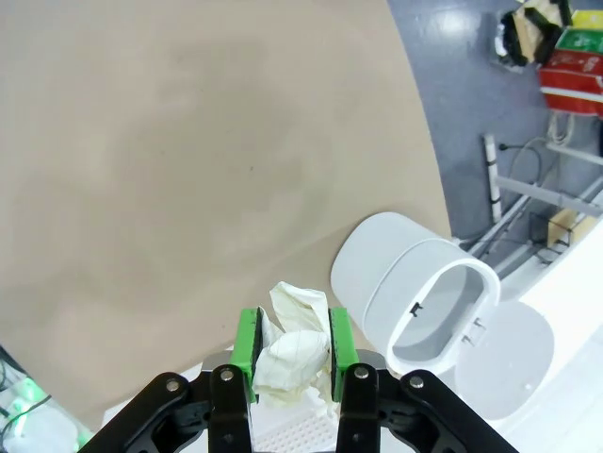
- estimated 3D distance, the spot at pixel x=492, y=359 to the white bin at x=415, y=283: 4.9 in.
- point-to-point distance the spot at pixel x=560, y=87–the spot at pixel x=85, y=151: 83.8 in.
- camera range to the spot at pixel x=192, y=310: 14.3 in.
